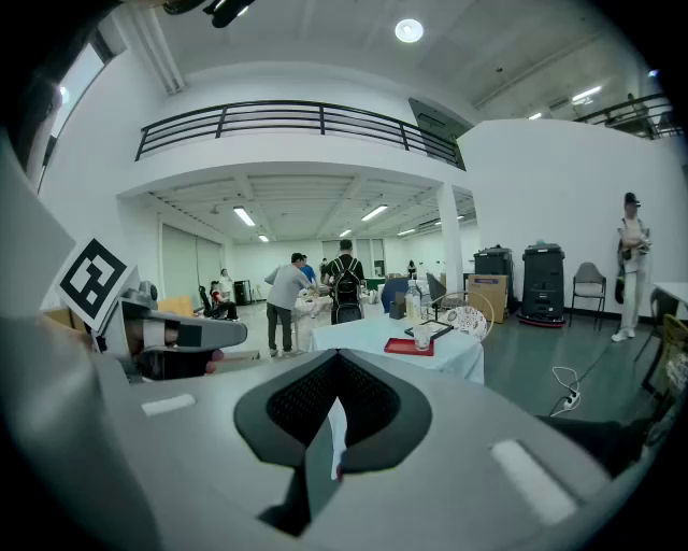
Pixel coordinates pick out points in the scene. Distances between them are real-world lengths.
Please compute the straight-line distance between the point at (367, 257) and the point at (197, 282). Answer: Around 5.67 m.
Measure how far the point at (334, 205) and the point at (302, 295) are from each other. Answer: Roughly 2.42 m in a straight line.
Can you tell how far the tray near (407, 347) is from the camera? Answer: It's roughly 0.63 m from the lens.
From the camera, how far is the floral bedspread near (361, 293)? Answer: I can't answer that: there isn't a floral bedspread in the photo.
